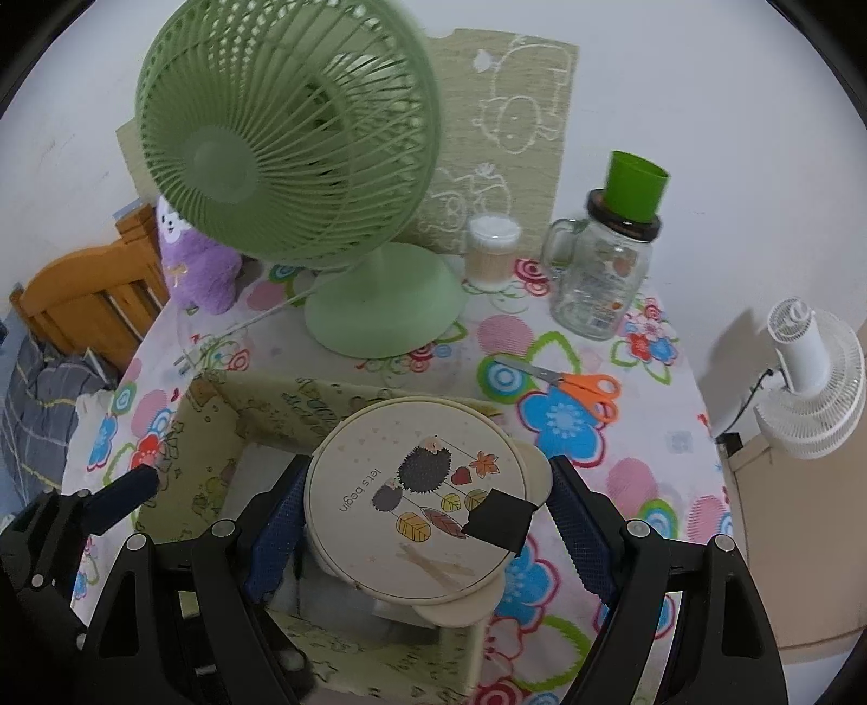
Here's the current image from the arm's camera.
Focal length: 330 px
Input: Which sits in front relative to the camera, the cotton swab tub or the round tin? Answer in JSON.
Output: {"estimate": "round tin"}
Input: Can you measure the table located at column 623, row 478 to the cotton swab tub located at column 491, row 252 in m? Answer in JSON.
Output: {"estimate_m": 0.249}
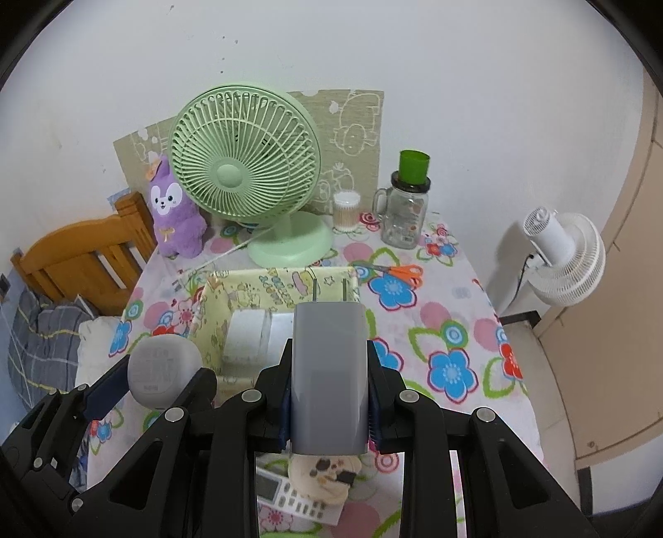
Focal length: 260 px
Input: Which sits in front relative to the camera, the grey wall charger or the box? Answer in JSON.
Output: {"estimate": "grey wall charger"}
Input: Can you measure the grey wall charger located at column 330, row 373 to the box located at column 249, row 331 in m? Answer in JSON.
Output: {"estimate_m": 0.274}
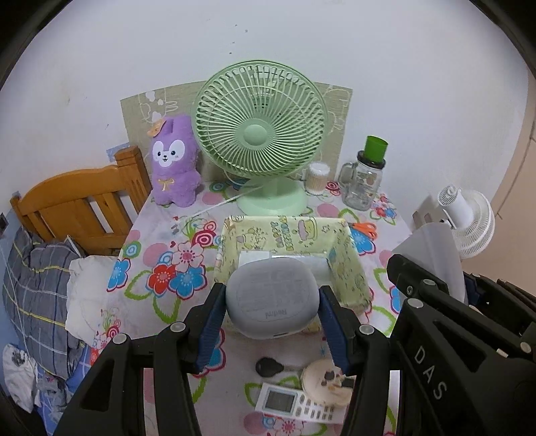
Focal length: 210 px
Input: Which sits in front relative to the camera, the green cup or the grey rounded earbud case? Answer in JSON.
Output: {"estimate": "grey rounded earbud case"}
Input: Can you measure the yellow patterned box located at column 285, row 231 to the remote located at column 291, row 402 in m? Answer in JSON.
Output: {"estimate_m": 0.261}
